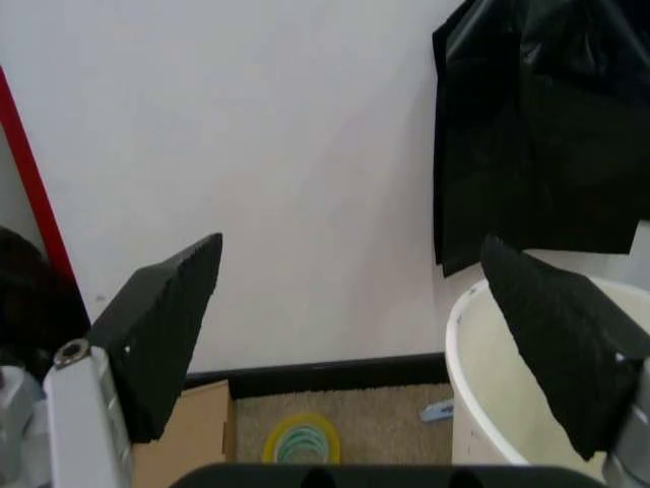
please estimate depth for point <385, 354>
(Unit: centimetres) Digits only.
62.8
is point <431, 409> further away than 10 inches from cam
yes
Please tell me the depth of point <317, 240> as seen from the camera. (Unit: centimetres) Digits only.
54.9
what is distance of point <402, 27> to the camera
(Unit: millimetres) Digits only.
450
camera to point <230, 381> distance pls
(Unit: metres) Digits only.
0.633
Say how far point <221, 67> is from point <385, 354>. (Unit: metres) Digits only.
0.461
